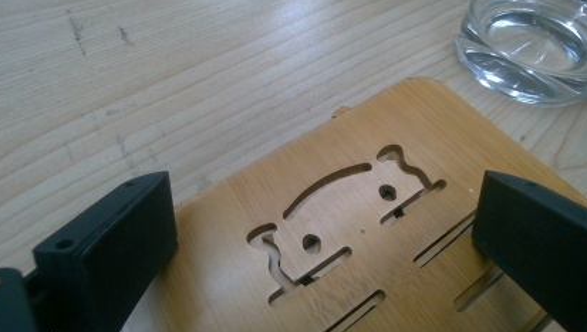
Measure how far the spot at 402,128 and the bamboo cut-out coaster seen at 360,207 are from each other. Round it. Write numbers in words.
Four centimetres.
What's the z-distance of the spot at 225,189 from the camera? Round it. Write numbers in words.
Eleven centimetres.
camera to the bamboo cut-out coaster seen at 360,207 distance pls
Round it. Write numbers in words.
Ten centimetres.
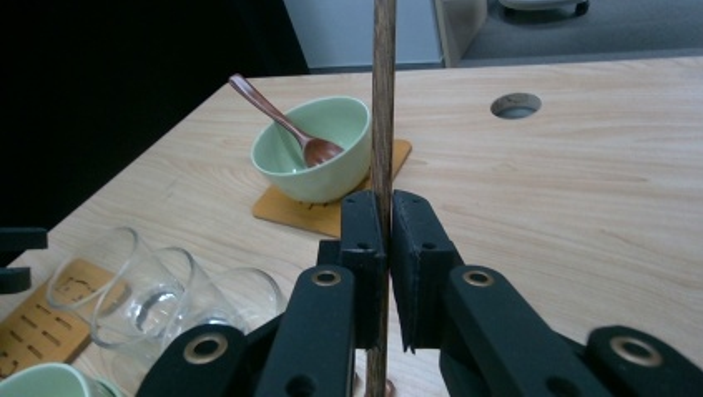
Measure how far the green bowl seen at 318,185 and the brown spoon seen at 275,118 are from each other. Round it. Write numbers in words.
Eleven centimetres.
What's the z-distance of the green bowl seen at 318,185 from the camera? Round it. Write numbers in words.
Thirty-one centimetres.
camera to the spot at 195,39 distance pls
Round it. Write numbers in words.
One hundred fifty-two centimetres.
